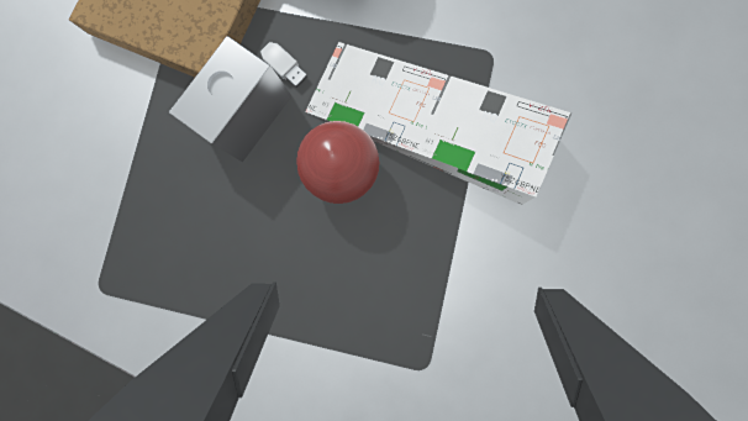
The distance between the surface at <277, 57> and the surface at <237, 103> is 6.9 centimeters.
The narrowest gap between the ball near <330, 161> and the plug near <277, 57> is 5.0 centimeters.
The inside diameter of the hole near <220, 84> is 1.8 centimeters.
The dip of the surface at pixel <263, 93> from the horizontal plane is 90 degrees.
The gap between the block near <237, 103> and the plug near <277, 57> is 0.7 centimeters.
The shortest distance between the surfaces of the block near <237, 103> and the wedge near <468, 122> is 1.5 centimeters.
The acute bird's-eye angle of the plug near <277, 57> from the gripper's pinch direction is 43 degrees.
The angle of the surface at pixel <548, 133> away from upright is 78 degrees.
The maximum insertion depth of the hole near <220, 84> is 0.4 centimeters.
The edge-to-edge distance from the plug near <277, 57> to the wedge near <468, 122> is 1.0 centimeters.
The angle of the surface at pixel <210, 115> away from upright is 90 degrees.
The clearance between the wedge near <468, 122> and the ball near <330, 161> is 0.7 centimeters.
